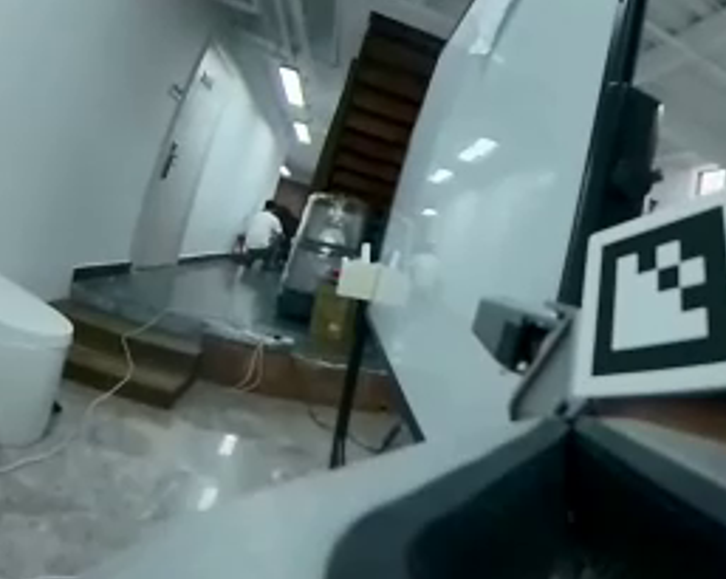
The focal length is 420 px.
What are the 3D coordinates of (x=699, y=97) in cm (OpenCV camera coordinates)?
(244.0, -144.7, 228.8)

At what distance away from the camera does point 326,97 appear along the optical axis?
4.445m

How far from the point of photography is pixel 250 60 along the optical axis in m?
4.158

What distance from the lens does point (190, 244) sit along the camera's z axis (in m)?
4.624

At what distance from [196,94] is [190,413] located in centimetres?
262.2

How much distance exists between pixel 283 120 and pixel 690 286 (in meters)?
5.199

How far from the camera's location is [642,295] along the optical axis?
107 millimetres

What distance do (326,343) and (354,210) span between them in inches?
47.38

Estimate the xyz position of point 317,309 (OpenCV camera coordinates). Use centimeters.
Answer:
(-31.1, 13.6, 313.2)

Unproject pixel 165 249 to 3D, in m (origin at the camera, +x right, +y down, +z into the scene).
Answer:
(-1.787, -0.307, 4.056)

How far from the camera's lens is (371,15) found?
2.801 meters

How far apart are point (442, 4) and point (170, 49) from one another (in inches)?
76.38

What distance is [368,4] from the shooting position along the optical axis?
257.1 centimetres

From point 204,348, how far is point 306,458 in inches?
37.01

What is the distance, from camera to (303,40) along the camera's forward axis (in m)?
3.398

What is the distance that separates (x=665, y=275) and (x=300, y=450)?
217.2 cm

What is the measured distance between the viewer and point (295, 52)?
3748 millimetres

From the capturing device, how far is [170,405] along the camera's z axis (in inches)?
87.45
